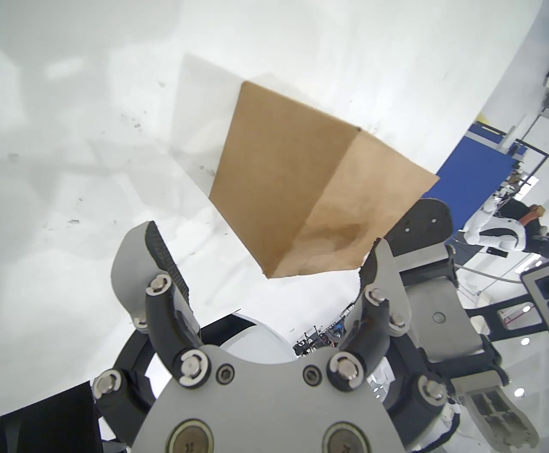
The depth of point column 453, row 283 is 14.9 cm.
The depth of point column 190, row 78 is 9.9 cm.
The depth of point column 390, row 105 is 20.9 cm.
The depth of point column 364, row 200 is 10.3 cm.
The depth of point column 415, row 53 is 18.0 cm.
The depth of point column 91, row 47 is 7.2 cm.
